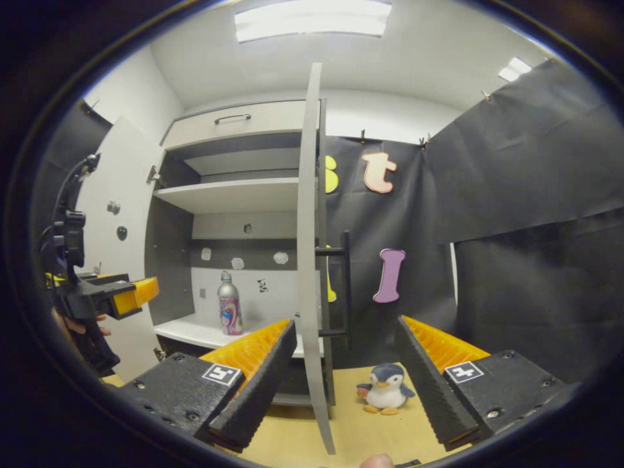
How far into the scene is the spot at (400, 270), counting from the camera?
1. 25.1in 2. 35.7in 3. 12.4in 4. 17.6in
2
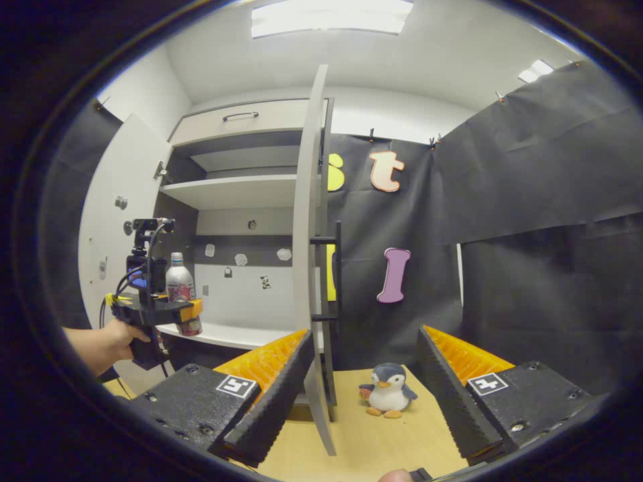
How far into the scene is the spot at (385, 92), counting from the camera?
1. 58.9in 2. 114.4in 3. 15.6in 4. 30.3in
1
